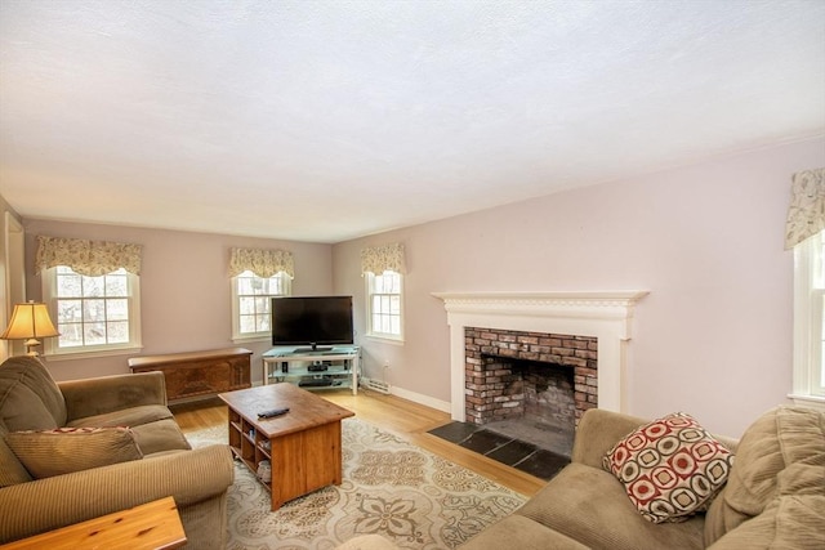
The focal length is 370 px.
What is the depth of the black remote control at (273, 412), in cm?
275.8
